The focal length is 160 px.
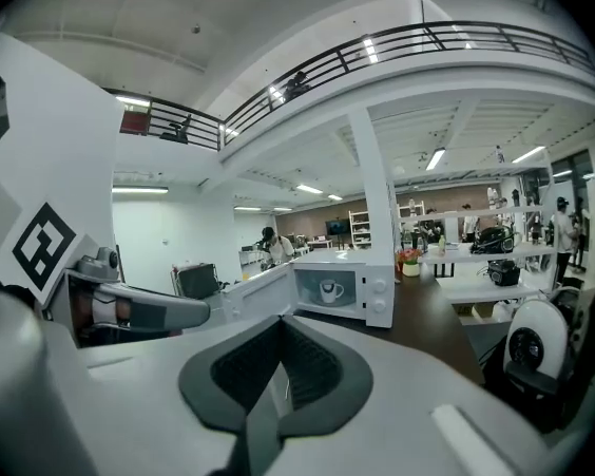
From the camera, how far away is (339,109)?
4.731ft

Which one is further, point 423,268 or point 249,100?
point 249,100

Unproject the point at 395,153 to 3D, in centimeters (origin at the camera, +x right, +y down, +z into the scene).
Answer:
(206.0, -176.4, 288.9)

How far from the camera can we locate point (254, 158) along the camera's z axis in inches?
87.33

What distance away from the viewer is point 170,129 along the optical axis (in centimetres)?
194.2

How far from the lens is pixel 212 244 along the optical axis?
11.640ft

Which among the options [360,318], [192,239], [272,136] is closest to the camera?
[360,318]

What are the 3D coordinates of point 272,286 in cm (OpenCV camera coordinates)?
(-9.3, 18.6, 58.6)

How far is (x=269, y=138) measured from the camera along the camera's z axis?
1961mm

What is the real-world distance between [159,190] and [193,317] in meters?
3.216

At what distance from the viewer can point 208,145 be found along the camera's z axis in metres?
2.605

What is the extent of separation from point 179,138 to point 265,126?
1.683m

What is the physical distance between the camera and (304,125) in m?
1.680

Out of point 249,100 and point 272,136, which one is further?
point 249,100

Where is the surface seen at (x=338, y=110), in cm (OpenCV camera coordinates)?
(45.8, -137.4, 145.2)

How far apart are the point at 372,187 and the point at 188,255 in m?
3.583

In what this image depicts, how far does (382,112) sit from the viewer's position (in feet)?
4.546

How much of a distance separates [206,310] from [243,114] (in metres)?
3.297

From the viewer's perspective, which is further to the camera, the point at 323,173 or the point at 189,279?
the point at 323,173

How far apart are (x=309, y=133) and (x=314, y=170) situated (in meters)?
1.994

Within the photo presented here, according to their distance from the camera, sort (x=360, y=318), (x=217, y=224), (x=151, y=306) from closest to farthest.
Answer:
(x=151, y=306), (x=360, y=318), (x=217, y=224)

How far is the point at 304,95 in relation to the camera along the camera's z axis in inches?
59.31

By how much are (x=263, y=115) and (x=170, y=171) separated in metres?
1.815
